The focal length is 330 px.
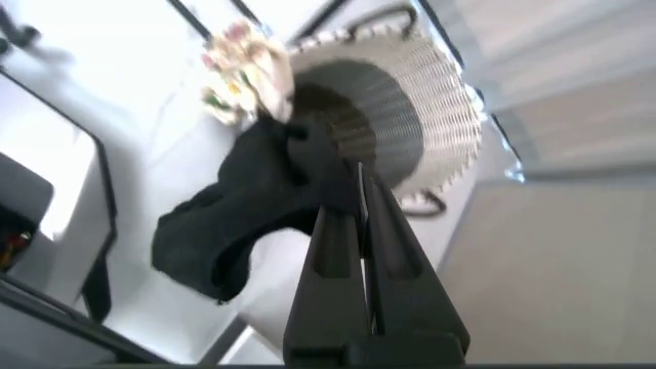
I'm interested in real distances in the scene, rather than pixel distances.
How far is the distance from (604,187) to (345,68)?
1015 millimetres

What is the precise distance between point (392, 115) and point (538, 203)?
2.460 ft

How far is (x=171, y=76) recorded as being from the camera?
82.4cm

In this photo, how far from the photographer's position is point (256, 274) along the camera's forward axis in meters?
0.908

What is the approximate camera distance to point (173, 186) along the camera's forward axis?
81.0cm

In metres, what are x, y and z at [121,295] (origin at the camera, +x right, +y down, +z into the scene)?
(-0.455, 0.246, 0.738)

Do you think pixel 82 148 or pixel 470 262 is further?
pixel 470 262

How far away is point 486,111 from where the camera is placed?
145.1 centimetres

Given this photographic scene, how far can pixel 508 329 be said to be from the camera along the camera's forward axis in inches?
38.54

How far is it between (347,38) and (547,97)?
1116 mm

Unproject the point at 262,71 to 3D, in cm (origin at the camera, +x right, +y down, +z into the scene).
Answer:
(-8.0, -14.7, 42.8)

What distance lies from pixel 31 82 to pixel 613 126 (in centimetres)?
179.6

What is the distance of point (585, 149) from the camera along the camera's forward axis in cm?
136.9

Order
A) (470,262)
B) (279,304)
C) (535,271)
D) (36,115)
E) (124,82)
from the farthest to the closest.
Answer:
(470,262), (535,271), (279,304), (124,82), (36,115)

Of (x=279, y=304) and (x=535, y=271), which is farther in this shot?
(x=535, y=271)

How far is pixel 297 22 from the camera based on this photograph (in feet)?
3.391

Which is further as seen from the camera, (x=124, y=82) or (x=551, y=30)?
(x=551, y=30)

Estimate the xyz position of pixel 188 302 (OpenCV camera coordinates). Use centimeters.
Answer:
(-33.5, 28.7, 81.0)

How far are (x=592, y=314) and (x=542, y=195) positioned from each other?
1.554 ft

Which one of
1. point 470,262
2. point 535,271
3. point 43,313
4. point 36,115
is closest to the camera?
point 43,313

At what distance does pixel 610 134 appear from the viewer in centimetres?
127.5

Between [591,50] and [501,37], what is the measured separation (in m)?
0.293

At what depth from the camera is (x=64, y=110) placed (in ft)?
2.308
